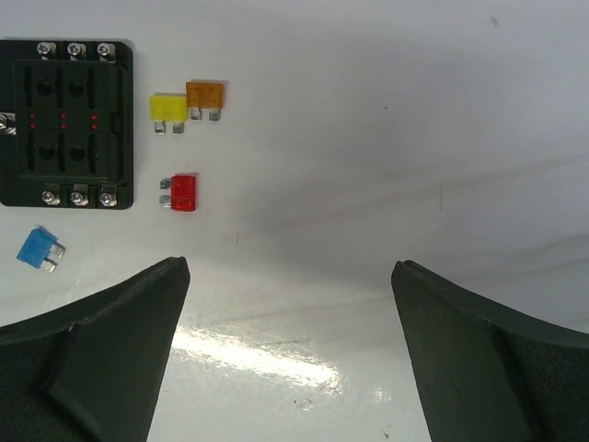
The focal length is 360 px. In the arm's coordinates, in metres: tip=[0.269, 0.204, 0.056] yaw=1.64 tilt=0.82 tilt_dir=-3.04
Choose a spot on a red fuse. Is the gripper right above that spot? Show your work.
Red fuse: pixel (180, 200)
Spot straight below the gripper: (290, 252)
Offset right in the image ~ -0.056 m
Offset up in the image ~ 0.028 m
Image right, in the arm's axes = (cos(yaw), sin(yaw)) = (cos(1.64), sin(1.64)) = (-0.069, 0.998)
Image up, in the arm's axes = (-sin(yaw), cos(yaw)) = (-0.998, -0.069)
Move = offset right * image right + offset up * image up = -0.056 * (-0.069, 0.998) + 0.028 * (-0.998, -0.069) = (-0.024, -0.058) m
Target = tip + move = (0.269, 0.204) + (-0.024, -0.058) = (0.245, 0.146) m
Length of the move = sqrt((-0.024)**2 + (-0.058)**2) = 0.063 m
Lined up (within 0.02 m)? 0.063 >= 0.02, so no
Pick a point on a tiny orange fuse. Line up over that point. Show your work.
Tiny orange fuse: pixel (203, 96)
Spot straight below the gripper: (290, 252)
Offset right in the image ~ -0.044 m
Offset up in the image ~ 0.080 m
Image right, in the arm's axes = (cos(yaw), sin(yaw)) = (cos(1.64), sin(1.64)) = (-0.069, 0.998)
Image up, in the arm's axes = (-sin(yaw), cos(yaw)) = (-0.998, -0.069)
Move = offset right * image right + offset up * image up = -0.044 * (-0.069, 0.998) + 0.080 * (-0.998, -0.069) = (-0.077, -0.049) m
Target = tip + move = (0.269, 0.204) + (-0.077, -0.049) = (0.192, 0.155) m
Length of the move = sqrt((-0.077)**2 + (-0.049)**2) = 0.091 m
Lined up already (within 0.02 m)? 0.091 >= 0.02, so no
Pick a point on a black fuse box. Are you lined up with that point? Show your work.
Black fuse box: pixel (66, 91)
Spot straight below the gripper: (290, 252)
Offset right in the image ~ -0.103 m
Offset up in the image ~ 0.078 m
Image right, in the arm's axes = (cos(yaw), sin(yaw)) = (cos(1.64), sin(1.64)) = (-0.069, 0.998)
Image up, in the arm's axes = (-sin(yaw), cos(yaw)) = (-0.998, -0.069)
Move = offset right * image right + offset up * image up = -0.103 * (-0.069, 0.998) + 0.078 * (-0.998, -0.069) = (-0.071, -0.108) m
Target = tip + move = (0.269, 0.204) + (-0.071, -0.108) = (0.198, 0.096) m
Length of the move = sqrt((-0.071)**2 + (-0.108)**2) = 0.129 m
Lined up (within 0.02 m)? 0.129 >= 0.02, so no
